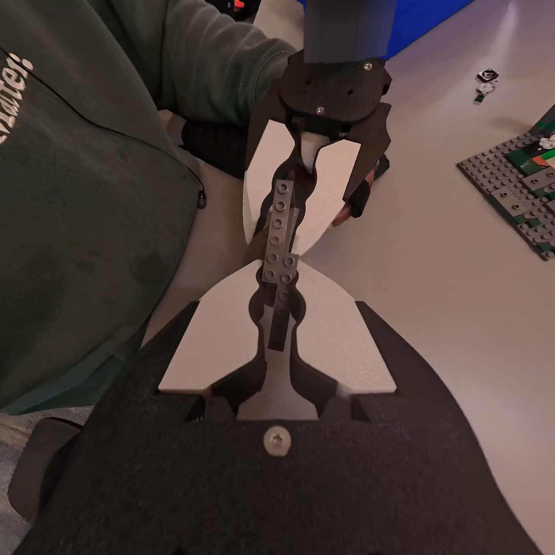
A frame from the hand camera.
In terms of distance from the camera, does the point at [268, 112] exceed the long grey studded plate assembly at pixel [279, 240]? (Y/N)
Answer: Y
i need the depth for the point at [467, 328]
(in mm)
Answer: 209 mm
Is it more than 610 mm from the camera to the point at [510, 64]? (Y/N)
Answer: N
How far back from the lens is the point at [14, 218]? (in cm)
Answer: 15.9 cm
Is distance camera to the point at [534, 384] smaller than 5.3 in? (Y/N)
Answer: N
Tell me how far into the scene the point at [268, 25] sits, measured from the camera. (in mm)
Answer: 404 mm
